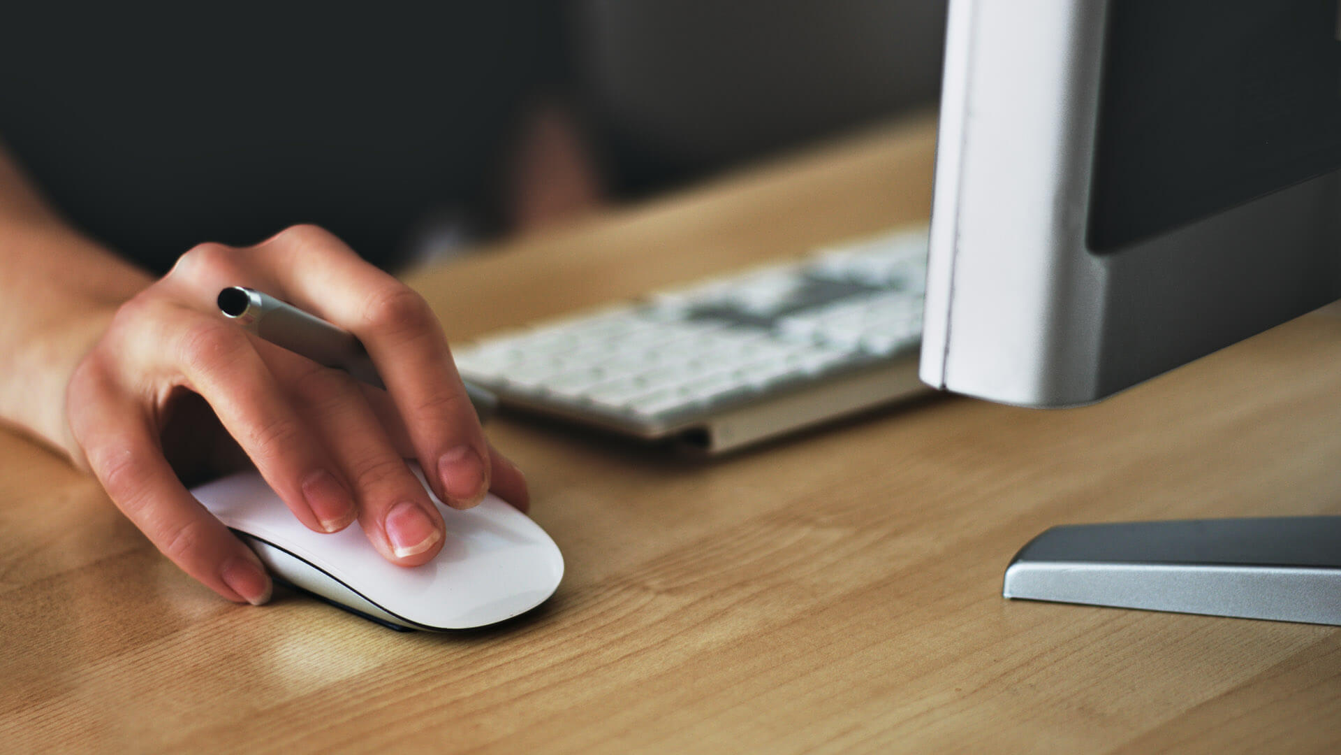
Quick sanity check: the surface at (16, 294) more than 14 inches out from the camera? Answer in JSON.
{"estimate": true}
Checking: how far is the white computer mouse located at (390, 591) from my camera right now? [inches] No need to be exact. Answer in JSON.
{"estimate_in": 18}
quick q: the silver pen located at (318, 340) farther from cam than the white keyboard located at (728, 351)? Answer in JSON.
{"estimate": false}
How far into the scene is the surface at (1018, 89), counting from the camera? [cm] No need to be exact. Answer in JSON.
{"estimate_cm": 41}
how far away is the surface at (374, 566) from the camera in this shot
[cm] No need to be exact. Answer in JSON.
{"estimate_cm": 48}
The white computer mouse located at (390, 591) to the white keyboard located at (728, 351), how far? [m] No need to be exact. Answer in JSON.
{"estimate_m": 0.21}
